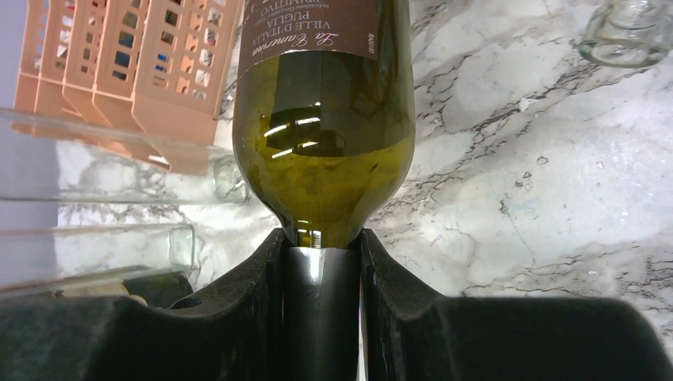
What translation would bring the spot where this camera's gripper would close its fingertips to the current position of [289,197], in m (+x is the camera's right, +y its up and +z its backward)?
(-0.012, 0.017, 0.031)

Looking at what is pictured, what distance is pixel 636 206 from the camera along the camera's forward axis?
0.600 ft

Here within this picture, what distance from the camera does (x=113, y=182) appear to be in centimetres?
24.3

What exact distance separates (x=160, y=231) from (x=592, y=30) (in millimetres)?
432

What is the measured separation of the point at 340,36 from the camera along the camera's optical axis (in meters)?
0.115

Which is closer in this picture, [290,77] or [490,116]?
[290,77]

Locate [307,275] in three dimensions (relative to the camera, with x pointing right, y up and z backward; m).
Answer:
(-0.010, -0.027, -0.114)

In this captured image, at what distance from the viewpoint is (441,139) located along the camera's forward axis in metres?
0.242

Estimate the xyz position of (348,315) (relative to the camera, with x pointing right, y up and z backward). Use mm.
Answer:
(3, -41, -115)

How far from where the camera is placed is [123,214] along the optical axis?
0.473 meters

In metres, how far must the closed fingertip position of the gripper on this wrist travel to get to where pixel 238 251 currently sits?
0.222

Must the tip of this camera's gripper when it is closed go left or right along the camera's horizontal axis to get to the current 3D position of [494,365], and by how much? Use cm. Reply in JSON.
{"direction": "right", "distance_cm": 1.9}

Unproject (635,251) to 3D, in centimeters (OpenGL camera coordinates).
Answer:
(15.9, -3.1, -18.2)

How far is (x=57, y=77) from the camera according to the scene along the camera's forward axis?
439 millimetres

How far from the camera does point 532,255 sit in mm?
208

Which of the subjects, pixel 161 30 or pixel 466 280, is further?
pixel 161 30

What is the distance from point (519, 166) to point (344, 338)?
16.4 cm

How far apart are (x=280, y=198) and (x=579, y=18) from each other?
0.210 meters

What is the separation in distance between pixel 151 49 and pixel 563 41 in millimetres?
318

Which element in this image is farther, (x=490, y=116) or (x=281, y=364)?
(x=490, y=116)

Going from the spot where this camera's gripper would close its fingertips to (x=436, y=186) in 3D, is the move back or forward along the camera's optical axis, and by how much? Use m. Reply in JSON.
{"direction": "forward", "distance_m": 0.093}

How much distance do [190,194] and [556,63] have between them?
288 mm

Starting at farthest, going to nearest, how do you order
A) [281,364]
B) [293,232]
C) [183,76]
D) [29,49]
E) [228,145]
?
[29,49], [228,145], [183,76], [293,232], [281,364]

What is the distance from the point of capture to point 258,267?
0.101 m

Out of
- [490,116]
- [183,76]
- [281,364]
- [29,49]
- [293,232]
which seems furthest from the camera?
[29,49]

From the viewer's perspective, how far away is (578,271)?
0.195 m

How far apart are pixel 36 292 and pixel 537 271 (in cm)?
37.9
